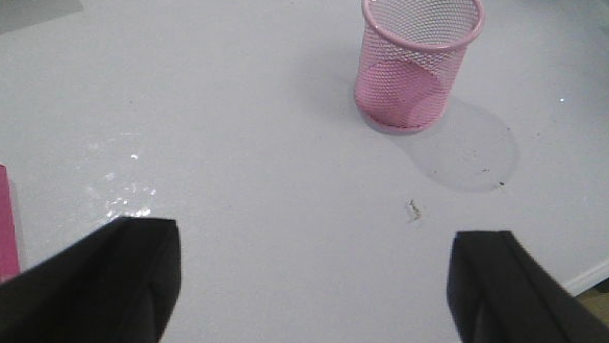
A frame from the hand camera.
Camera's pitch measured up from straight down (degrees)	33
